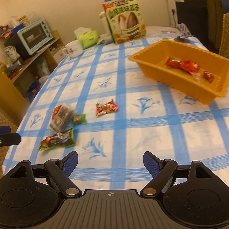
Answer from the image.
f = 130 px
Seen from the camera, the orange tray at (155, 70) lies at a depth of 316 millimetres.
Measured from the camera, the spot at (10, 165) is 294 millimetres away.
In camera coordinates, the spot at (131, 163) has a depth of 229 millimetres.
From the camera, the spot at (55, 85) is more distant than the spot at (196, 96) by 232 millimetres.
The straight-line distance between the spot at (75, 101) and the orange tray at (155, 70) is 248 millimetres.
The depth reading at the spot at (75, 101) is 392 millimetres.
